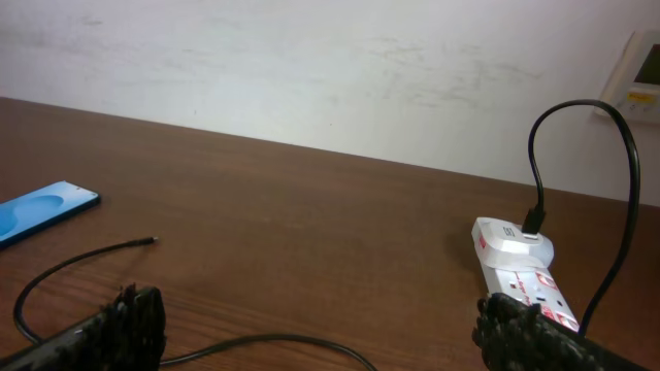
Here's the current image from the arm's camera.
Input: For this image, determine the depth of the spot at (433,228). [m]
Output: Its depth is about 0.451 m.
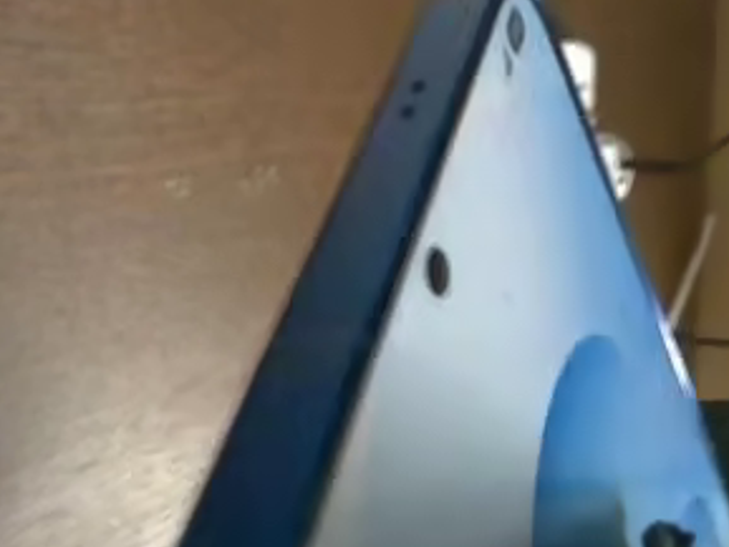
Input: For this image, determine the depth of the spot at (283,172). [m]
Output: Its depth is about 0.372 m.
